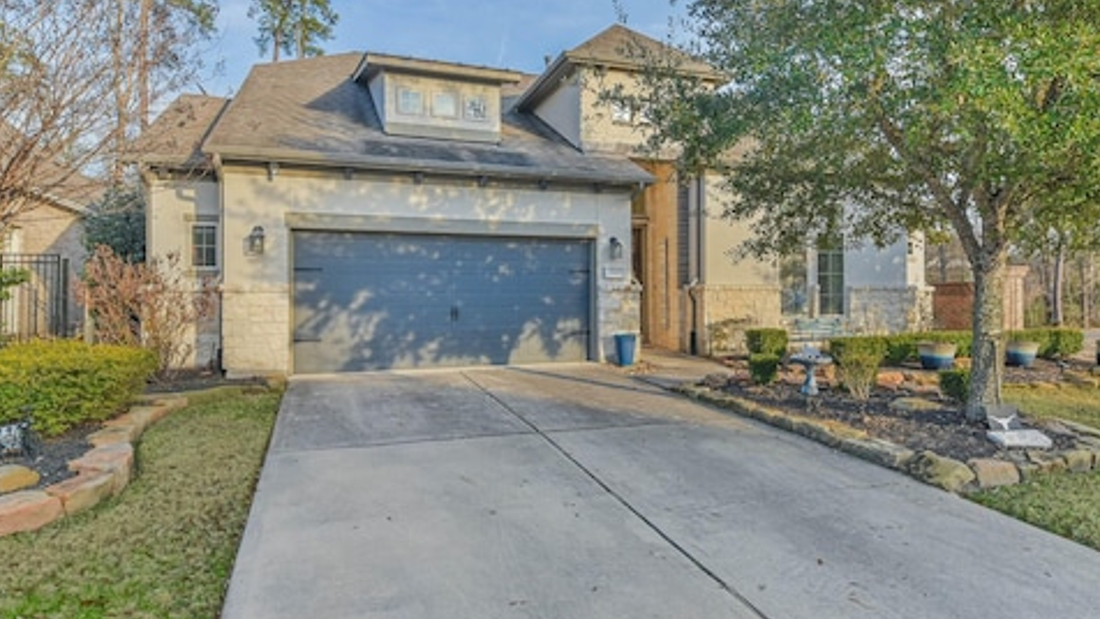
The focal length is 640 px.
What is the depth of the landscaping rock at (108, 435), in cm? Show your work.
Edge pixels: (88, 438), (133, 432)
Physical size ~ 39.1 cm
Size in pixels = sqrt((133 - 88)**2 + (438 - 432)**2) = 45 px
Depth = focal length * physical size / size in pixels = 640 * 39.1 / 45 = 556.1 cm
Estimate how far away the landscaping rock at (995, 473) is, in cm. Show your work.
Edge pixels: (975, 476), (1018, 469)
Physical size ~ 32.9 cm
Size in pixels = sqrt((1018 - 975)**2 + (476 - 469)**2) = 44 px
Depth = focal length * physical size / size in pixels = 640 * 32.9 / 44 = 478.5 cm
